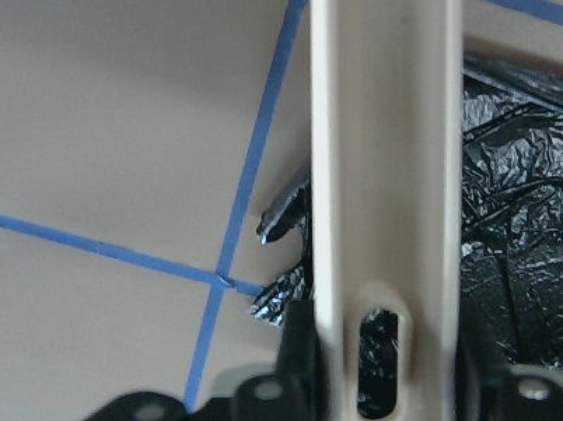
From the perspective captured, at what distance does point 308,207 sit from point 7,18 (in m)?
0.210

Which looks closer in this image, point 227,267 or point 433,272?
point 433,272

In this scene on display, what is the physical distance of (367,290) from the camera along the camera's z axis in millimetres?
150

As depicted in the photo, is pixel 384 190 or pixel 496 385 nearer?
pixel 496 385

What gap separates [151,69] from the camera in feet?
1.316

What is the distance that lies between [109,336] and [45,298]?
0.050 meters

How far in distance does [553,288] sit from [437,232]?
1.038ft

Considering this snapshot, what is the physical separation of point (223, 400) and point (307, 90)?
0.306 m

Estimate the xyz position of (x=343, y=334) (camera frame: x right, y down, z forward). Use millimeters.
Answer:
(14, 28, 148)

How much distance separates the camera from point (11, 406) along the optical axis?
1.604 feet

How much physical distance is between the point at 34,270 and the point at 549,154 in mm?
342

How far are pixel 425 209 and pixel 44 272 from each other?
14.29 inches

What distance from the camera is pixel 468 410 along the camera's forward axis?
12.7 cm

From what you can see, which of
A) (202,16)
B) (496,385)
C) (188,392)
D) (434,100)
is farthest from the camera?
(188,392)

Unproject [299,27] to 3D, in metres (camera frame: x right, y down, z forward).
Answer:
(0.010, -0.108, 0.386)

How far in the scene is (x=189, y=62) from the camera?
398 millimetres

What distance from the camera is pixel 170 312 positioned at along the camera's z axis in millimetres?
454

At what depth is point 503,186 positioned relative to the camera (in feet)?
1.311

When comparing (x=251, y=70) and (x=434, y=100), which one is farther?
(x=251, y=70)

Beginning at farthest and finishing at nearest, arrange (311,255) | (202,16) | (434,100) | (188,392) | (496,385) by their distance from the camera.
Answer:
(188,392)
(311,255)
(202,16)
(434,100)
(496,385)

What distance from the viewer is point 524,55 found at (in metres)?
0.380

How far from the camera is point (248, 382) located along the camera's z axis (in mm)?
113

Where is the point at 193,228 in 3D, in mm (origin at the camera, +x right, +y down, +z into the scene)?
(-56, 12, 433)
